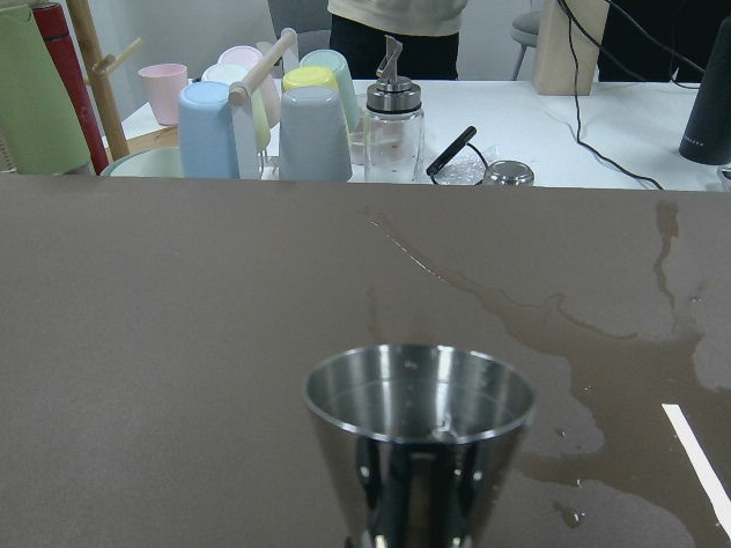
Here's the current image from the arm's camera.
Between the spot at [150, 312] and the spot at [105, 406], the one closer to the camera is the spot at [105, 406].
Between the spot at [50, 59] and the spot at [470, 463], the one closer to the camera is the spot at [470, 463].
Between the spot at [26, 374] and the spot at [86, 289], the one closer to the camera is the spot at [26, 374].
